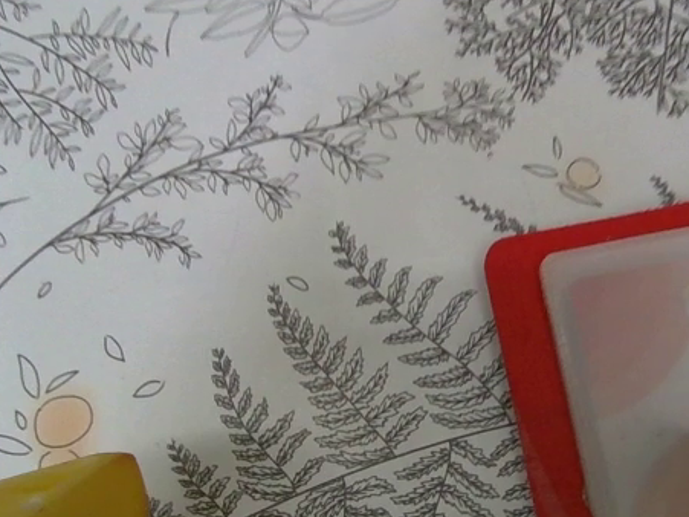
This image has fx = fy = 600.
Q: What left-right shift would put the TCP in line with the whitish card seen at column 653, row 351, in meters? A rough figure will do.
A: Right by 0.04 meters
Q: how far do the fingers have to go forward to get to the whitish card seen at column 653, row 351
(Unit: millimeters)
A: Roughly 32 millimeters
